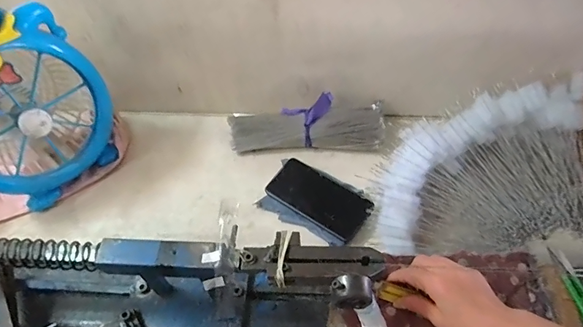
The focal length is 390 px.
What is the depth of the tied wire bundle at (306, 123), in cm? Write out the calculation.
Edge pixels: (229, 125), (384, 121)
Physical size across the view ≈ 26.2 cm
Size in pixels = √((384 - 229)² + (125 - 121)²) = 155 px
Distance from the camera = focal length · physical size / size in pixels = 390 · 26.2 / 155 = 65.9 cm
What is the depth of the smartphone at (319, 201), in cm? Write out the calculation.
Edge pixels: (279, 170), (362, 227)
Physical size across the view ≈ 15.6 cm
Size in pixels = √((362 - 279)² + (227 - 170)²) = 101 px
Distance from the camera = focal length · physical size / size in pixels = 390 · 15.6 / 101 = 60.2 cm
